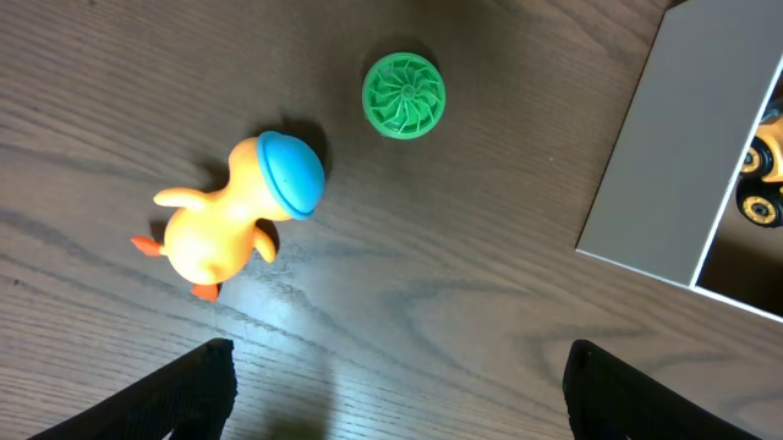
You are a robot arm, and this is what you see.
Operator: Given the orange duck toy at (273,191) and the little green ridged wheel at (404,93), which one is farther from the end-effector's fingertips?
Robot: The little green ridged wheel.
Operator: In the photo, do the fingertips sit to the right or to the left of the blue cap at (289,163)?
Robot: Right.
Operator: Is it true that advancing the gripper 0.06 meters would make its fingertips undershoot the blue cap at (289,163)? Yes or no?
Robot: Yes.
